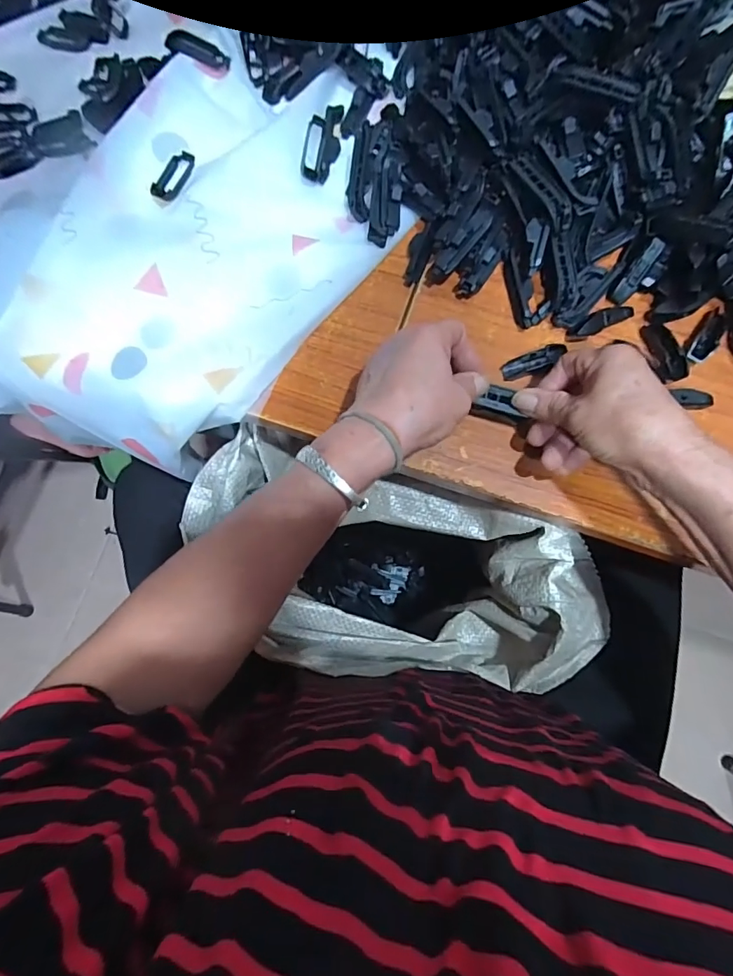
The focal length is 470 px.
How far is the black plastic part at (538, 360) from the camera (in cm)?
38.5
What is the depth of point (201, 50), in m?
0.43
